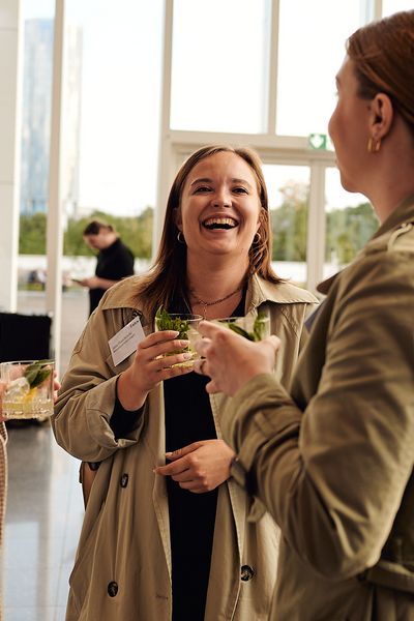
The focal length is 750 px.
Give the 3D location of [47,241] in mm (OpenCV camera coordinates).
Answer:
(-1707, -735, 7977)

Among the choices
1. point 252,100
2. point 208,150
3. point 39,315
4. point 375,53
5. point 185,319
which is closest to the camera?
point 375,53

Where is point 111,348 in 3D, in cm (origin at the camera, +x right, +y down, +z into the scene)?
(-24, 10, 189)

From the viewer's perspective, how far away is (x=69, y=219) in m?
8.08

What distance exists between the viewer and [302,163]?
8422mm

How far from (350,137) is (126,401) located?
0.91 meters

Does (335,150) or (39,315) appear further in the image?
(39,315)

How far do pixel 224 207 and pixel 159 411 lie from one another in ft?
1.81

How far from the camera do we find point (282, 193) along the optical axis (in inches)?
332

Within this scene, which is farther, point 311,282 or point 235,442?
point 311,282

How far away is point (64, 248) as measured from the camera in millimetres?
8070

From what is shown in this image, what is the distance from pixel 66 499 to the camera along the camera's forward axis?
4844 mm

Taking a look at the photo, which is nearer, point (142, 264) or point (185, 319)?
point (185, 319)

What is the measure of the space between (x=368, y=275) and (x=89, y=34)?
7.81m

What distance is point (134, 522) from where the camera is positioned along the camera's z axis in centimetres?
175

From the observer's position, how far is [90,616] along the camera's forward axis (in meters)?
1.74

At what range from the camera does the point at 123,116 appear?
8.08 metres

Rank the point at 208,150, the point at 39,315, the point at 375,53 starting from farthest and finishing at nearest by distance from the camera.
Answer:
the point at 39,315 → the point at 208,150 → the point at 375,53

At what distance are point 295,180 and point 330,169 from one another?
0.42m

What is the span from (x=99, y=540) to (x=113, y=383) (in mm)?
375

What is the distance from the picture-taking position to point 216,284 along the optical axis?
2.01m

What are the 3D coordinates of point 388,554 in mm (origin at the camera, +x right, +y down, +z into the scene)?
(236, 317, 972)

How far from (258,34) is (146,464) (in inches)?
296
